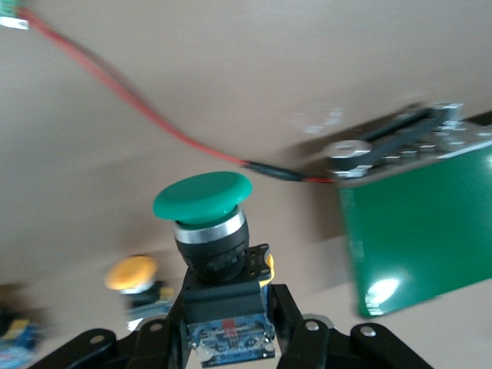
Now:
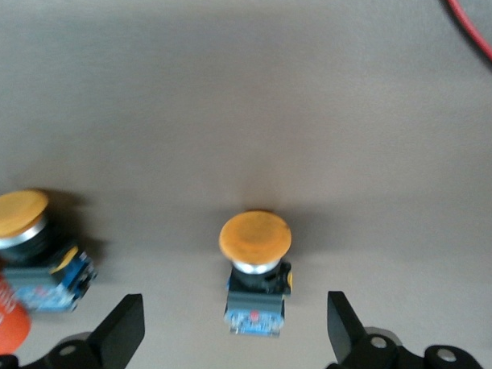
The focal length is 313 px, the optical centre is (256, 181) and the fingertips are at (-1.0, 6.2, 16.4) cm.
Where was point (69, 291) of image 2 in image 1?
[27, 349]
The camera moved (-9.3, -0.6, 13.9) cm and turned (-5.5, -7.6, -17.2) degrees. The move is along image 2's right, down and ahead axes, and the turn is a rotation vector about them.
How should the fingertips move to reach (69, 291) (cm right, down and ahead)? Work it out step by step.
Same point in image 1: (27, 349)
Lens distortion: small
Without the rotation = (27, 349) rotated by (5.5, 7.6, 17.2) degrees = (62, 241)
Disparity in y = 241 − 291 = -50 px
Pixels from centre = 241 − 181 = 60 px
Depth = (focal length × move down − pixels from centre × move ahead) / disparity = (313 × (-0.6) − 60 × 13.9) / (-50) = (-187.8 − 834) / (-50) = -1021.8 / (-50) = 20.4 cm
Right of the camera ≈ -12.4 cm
Down from the camera ≈ 7.2 cm
Offset = (right, down, depth) − fingertips = (-12.4, 7.2, 20.4) − (-1.0, 6.2, 16.4) = (-11.4, 1.0, 4.0) cm
Between the fingers? no
